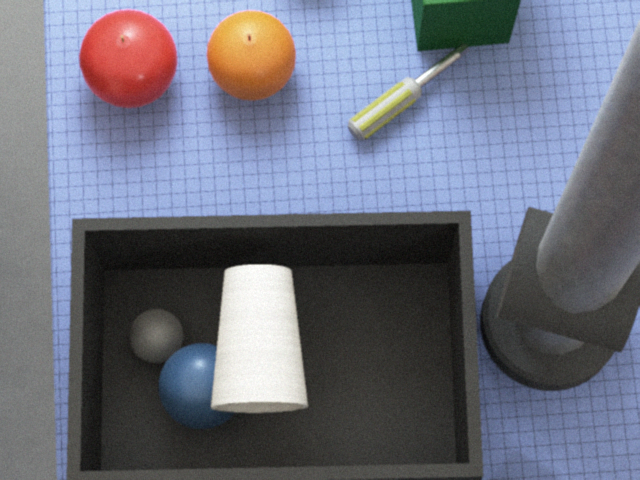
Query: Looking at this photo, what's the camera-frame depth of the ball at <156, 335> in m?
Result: Roughly 1.32 m from the viewpoint.
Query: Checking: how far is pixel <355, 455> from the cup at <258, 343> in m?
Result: 0.15 m
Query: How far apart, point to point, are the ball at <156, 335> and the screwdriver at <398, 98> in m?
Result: They're about 0.28 m apart.
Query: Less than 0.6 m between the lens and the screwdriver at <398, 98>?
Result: nope
